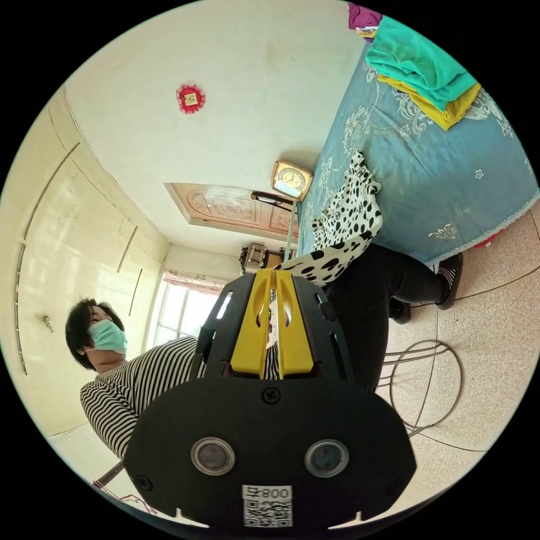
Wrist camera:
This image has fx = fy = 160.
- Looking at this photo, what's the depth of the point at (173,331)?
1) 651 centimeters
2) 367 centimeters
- 2
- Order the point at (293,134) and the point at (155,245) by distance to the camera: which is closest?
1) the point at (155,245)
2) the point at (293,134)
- 2
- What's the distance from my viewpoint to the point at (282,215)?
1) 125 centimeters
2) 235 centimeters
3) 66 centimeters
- 2
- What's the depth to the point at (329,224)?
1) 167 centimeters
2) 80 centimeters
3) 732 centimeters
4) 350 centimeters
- 2
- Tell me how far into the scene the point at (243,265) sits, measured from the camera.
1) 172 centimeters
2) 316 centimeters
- 2
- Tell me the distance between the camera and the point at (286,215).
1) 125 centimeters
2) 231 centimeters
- 2
